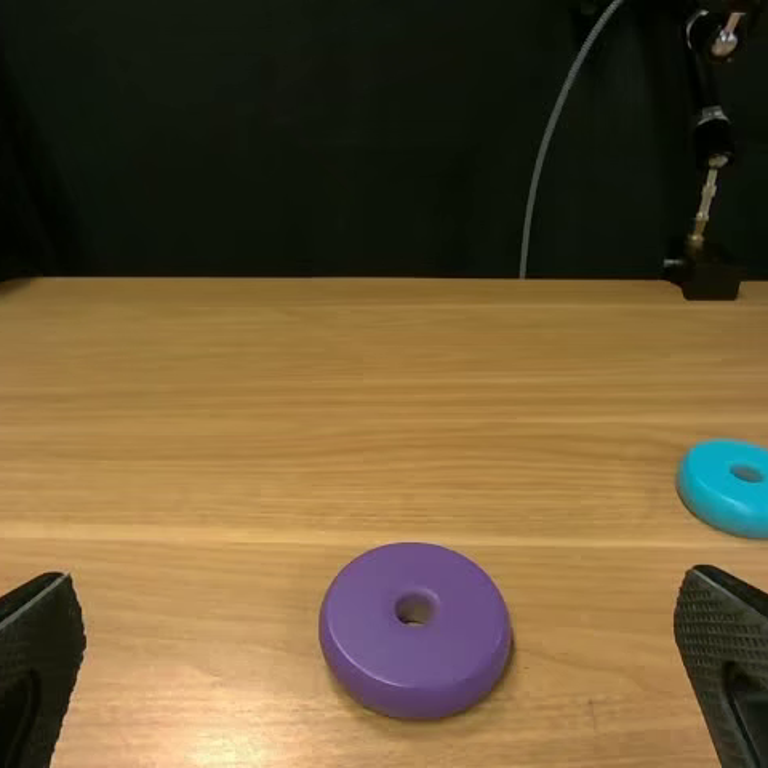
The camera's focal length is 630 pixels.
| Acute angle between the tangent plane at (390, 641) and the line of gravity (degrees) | 88 |
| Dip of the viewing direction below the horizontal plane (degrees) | 31 |
